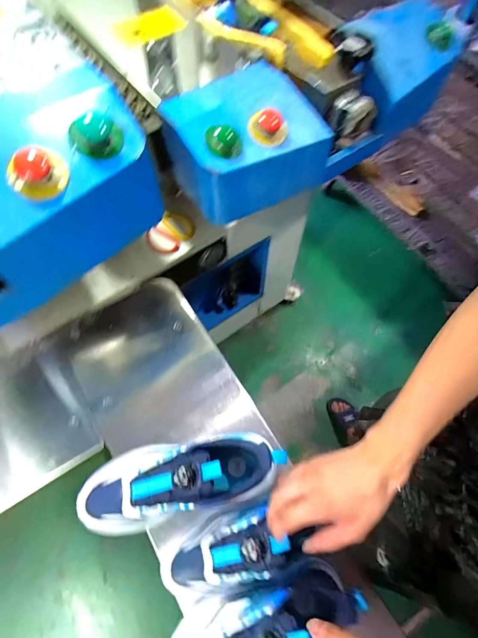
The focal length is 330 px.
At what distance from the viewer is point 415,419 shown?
0.34m

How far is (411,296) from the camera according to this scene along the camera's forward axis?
1.40 metres

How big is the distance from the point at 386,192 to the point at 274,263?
27.13 inches

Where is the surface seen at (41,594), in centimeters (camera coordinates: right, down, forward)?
(-28.3, 39.4, 47.7)

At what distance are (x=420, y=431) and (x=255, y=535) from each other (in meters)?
0.23

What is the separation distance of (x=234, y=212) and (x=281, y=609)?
0.55m

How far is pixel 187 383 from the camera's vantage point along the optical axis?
0.84 metres

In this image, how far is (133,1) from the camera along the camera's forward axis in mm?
792

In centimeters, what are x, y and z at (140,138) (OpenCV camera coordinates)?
(-11.4, -20.9, 38.6)

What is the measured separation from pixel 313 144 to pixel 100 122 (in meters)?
0.32

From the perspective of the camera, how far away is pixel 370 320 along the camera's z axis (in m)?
1.43

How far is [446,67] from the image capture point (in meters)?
0.60

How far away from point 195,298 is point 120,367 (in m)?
0.39

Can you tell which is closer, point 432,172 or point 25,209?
point 25,209

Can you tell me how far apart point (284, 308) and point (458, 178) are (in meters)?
0.80

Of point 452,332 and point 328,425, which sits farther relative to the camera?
point 328,425

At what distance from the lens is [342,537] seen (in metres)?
0.34

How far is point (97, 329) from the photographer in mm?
695

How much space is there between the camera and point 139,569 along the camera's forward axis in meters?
0.49

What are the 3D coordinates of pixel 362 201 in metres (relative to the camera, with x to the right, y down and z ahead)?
(0.575, -0.543, 1.547)

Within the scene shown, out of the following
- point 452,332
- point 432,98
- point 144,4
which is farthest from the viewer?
point 144,4

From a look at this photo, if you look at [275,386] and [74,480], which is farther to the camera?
[275,386]

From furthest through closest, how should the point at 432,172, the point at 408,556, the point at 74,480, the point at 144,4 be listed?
the point at 432,172 → the point at 144,4 → the point at 74,480 → the point at 408,556
